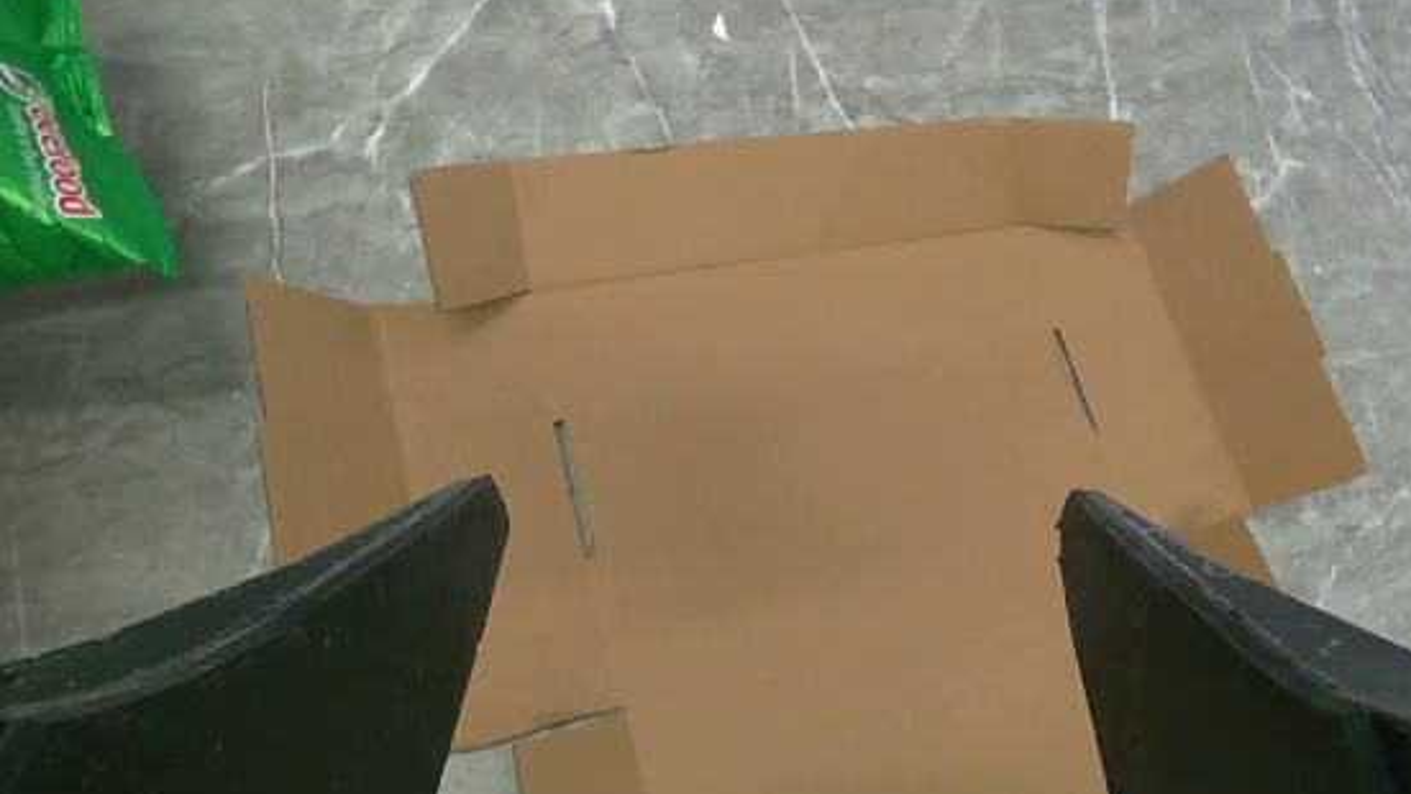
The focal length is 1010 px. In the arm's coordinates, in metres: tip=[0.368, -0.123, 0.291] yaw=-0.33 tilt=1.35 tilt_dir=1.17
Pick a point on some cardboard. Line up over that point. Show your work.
Cardboard: pixel (828, 367)
Where the gripper would land: (588, 732)
Error right in the image ≈ 0.092 m
Error up in the image ≈ 0.170 m
Image right, in the arm's axes = (cos(yaw), sin(yaw)) = (cos(-0.33), sin(-0.33)) = (0.946, -0.324)
Image up, in the arm's axes = (-sin(yaw), cos(yaw)) = (0.324, 0.946)
Move = error right × image right + error up × image up = 0.092 × (0.946, -0.324) + 0.170 × (0.324, 0.946) = (0.142, 0.131) m
Target = tip + move = (0.368, -0.123) + (0.142, 0.131) = (0.510, 0.008) m
Length of the move = √(0.142² + 0.131²) = 0.193 m
Lined up to begin with (within 0.02 m)? 0.193 ≥ 0.02, so no
